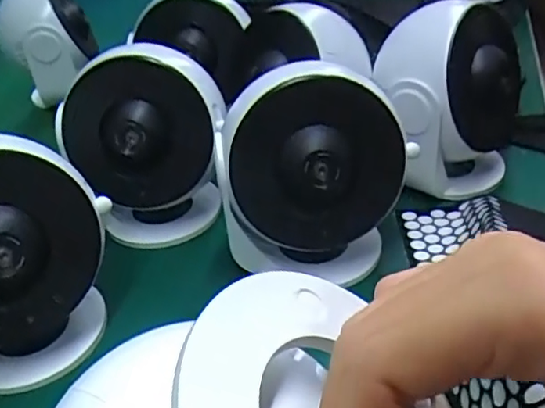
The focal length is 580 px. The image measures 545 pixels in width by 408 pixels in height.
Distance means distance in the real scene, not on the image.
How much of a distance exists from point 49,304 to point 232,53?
0.26 m

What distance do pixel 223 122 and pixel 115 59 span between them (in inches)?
3.01

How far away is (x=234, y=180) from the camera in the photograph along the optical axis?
318mm

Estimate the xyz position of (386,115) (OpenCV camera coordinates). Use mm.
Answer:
(61, -48, 315)

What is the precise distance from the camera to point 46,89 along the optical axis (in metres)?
0.59

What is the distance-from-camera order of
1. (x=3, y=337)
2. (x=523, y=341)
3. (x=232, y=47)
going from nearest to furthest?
(x=523, y=341) → (x=3, y=337) → (x=232, y=47)

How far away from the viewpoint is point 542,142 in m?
0.47

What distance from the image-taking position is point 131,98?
35.5cm

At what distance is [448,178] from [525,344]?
0.33 m

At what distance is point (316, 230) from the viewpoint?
328 millimetres

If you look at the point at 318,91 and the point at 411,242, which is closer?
the point at 318,91

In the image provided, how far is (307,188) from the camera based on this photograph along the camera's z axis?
0.31m

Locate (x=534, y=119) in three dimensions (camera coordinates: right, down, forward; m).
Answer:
(0.217, -0.070, 0.489)

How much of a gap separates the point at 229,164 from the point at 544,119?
12.09 inches

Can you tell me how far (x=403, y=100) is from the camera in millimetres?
377

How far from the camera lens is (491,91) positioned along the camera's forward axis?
40.2 centimetres

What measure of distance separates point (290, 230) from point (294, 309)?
172mm

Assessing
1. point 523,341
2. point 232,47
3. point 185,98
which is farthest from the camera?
point 232,47

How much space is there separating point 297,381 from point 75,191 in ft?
0.60

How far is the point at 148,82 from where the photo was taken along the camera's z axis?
35.5cm

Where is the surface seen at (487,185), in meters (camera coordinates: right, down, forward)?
(0.155, -0.013, 0.425)

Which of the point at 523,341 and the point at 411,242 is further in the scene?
the point at 411,242
